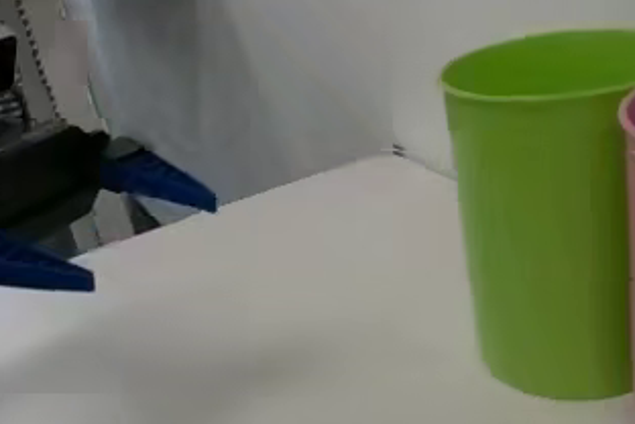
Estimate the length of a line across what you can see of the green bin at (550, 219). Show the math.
True size ≈ 26.7 cm
Opposite edges: (566, 31), (566, 398)
Apparent size = 398 - 31 = 367 px
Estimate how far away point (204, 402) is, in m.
0.640
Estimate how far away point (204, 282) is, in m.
0.836
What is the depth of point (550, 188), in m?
0.479
